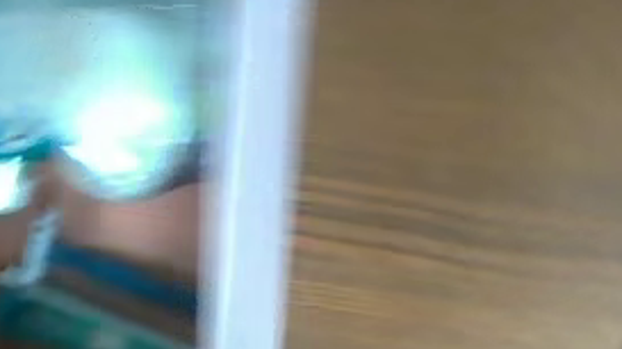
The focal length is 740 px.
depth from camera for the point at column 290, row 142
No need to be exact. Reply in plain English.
Somewhere near 33 cm.

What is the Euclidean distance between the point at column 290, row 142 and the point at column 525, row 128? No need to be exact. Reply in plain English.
Estimated: 10 cm.

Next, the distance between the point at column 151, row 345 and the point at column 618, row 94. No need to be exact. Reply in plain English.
Somewhere around 24 cm.

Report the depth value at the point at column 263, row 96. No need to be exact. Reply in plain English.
Around 28 cm.

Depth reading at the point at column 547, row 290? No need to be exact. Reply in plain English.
I'd estimate 31 cm.

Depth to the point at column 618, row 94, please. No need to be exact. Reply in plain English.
Roughly 30 cm from the viewpoint.

